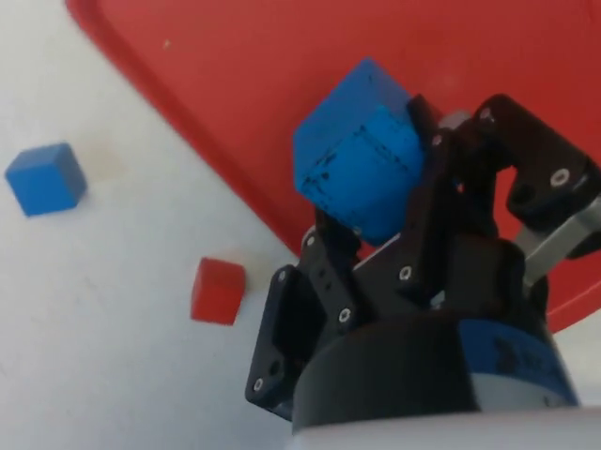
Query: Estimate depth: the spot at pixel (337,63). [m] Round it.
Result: 0.32
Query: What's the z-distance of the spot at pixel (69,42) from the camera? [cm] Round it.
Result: 30
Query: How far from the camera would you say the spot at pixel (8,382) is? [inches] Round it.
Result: 16
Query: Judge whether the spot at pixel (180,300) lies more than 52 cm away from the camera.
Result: No
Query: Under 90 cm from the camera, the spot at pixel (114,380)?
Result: Yes
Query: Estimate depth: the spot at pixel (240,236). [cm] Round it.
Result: 37
